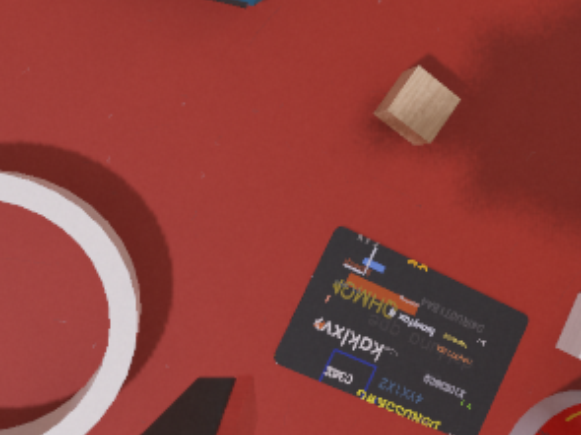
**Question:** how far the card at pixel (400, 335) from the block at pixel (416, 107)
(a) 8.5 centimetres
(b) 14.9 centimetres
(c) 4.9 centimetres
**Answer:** a

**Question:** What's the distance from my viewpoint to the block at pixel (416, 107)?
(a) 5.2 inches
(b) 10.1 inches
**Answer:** b

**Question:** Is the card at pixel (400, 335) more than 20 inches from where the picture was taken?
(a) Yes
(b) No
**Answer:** b

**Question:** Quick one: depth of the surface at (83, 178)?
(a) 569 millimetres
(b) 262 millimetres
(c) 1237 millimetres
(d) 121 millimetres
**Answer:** b

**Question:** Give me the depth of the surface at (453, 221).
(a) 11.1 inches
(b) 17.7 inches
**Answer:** a

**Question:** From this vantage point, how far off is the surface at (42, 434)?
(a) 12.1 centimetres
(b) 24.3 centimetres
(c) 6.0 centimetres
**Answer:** b

